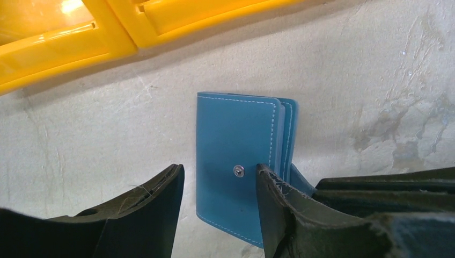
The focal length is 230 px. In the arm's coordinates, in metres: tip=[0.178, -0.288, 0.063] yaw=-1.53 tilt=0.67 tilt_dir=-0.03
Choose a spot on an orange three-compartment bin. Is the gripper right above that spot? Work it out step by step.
Orange three-compartment bin: at (64, 35)
Where the gripper would land: (218, 159)
Gap right in the image ≈ -0.091 m
Gap up in the image ≈ 0.082 m
Image right, in the arm's axes = (cos(yaw), sin(yaw)) = (cos(-1.53), sin(-1.53)) = (0.041, -0.999)
Image up, in the arm's axes = (-sin(yaw), cos(yaw)) = (0.999, 0.041)
Move = gap right * image right + gap up * image up = -0.091 * (0.041, -0.999) + 0.082 * (0.999, 0.041) = (0.078, 0.094) m
Target = tip + move = (0.178, -0.288) + (0.078, 0.094) = (0.256, -0.194) m
Length of the move = sqrt(0.078^2 + 0.094^2) = 0.122 m
Lined up (within 0.02 m)? 0.122 >= 0.02, so no
